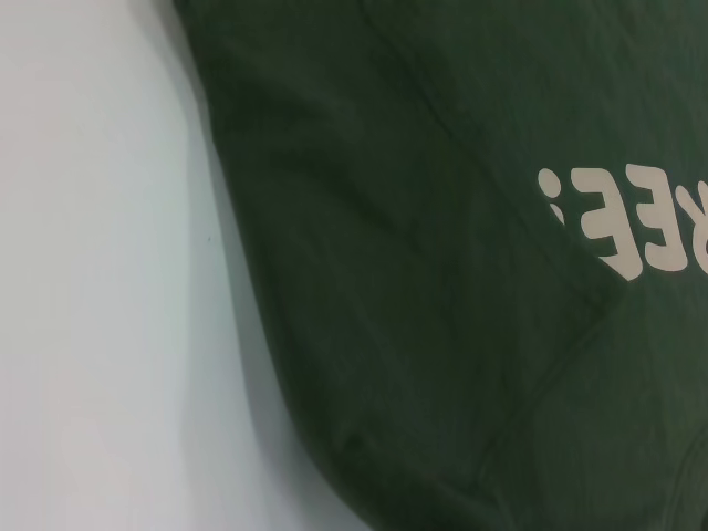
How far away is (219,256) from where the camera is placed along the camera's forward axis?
20.3 centimetres

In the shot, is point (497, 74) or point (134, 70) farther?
point (497, 74)

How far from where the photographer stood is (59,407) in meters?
0.170

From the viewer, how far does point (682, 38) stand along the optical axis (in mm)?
377

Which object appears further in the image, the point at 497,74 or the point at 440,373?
the point at 497,74

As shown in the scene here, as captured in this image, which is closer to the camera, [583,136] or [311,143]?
[311,143]

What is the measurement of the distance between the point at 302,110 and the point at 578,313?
139 mm

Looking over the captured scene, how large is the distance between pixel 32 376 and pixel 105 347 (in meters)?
0.019

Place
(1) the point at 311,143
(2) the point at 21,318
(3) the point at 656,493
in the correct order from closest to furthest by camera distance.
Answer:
(2) the point at 21,318 < (1) the point at 311,143 < (3) the point at 656,493

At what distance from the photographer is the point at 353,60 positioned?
0.244 metres

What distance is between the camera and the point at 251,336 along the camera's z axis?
201 millimetres

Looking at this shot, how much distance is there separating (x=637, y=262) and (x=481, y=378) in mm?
116

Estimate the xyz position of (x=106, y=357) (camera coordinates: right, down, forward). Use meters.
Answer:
(-0.063, 0.023, 0.179)

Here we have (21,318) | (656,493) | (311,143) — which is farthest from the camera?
(656,493)

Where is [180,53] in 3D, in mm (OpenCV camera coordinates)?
(-52, -68, 214)

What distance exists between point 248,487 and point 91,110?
0.381 feet

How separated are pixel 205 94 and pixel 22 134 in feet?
0.183

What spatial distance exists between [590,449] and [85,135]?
0.207m

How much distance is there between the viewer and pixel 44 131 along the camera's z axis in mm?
186

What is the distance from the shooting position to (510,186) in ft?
0.896

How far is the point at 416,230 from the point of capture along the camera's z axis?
0.238 metres

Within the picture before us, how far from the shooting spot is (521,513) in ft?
0.764

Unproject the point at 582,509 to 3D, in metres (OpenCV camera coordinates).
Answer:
(0.086, 0.087, 0.248)
